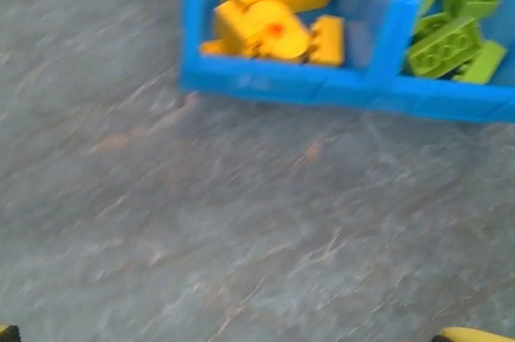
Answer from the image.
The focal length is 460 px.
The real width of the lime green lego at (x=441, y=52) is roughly 3.5 centimetres.
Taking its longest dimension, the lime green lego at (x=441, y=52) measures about 7.0 centimetres.
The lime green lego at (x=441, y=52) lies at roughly 40.1 centimetres from the camera.
